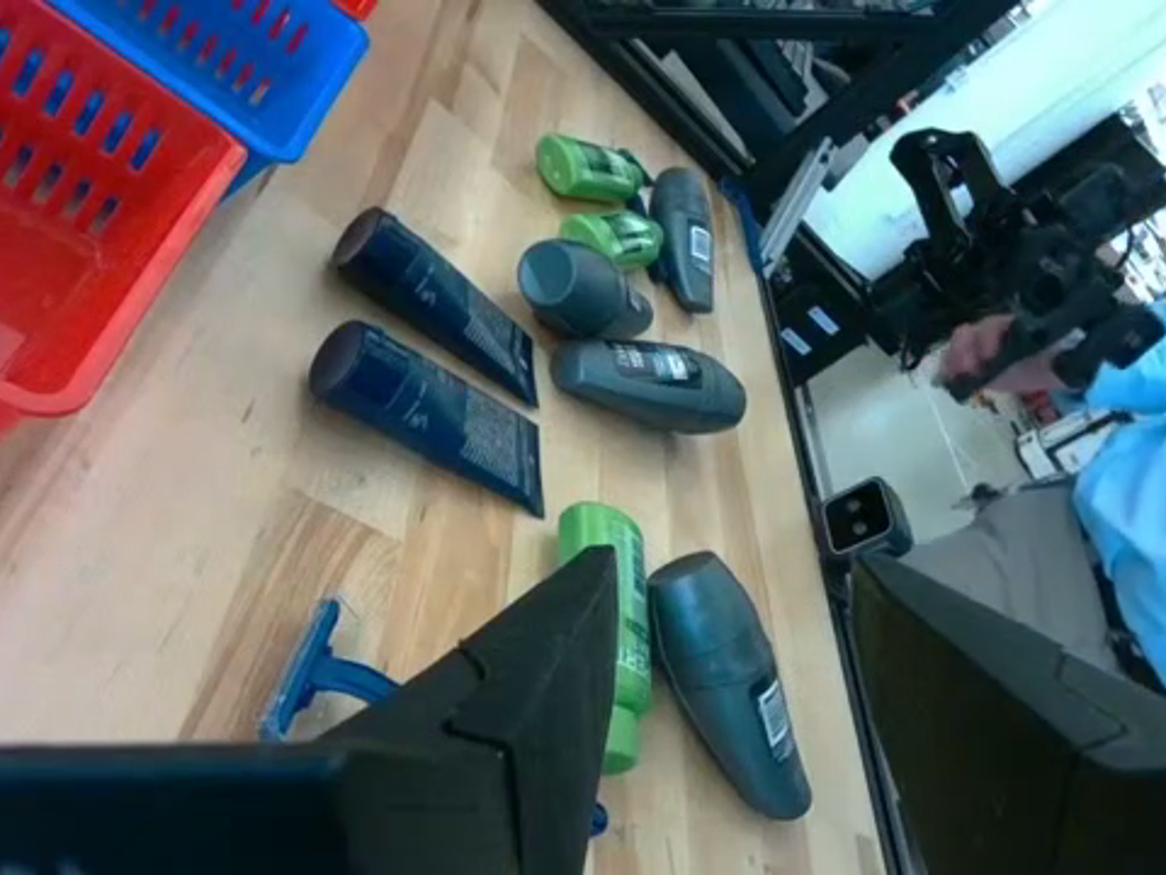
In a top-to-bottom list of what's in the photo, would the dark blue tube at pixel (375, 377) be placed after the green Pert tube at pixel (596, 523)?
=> no
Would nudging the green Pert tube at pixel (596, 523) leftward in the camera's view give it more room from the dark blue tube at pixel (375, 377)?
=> no
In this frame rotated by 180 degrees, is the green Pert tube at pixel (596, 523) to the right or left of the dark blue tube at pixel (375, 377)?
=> left
